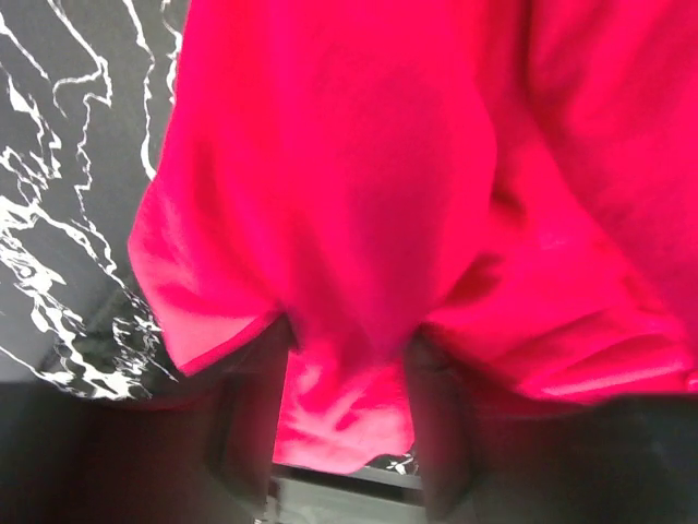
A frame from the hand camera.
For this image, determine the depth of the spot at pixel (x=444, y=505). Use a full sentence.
The distance between the lens and the spot at pixel (x=444, y=505) is 3.4in.
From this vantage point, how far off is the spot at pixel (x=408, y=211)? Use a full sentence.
From the viewpoint of this photo, the spot at pixel (x=408, y=211) is 4.2in away.
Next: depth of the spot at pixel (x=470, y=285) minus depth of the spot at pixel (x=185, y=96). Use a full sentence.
Measured from the camera, the spot at pixel (x=470, y=285) sits behind the spot at pixel (x=185, y=96) by 0.9in.
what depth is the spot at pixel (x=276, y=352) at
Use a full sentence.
Measured from the camera, the spot at pixel (x=276, y=352) is 4.7in away.
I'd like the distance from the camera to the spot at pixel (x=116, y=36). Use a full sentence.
The estimated depth of the spot at pixel (x=116, y=36) from the camera is 4.4in.
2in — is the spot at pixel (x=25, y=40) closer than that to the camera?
Nope
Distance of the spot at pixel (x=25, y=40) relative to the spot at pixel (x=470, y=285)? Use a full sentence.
The spot at pixel (x=470, y=285) and the spot at pixel (x=25, y=40) sit about 5.6in from each other.
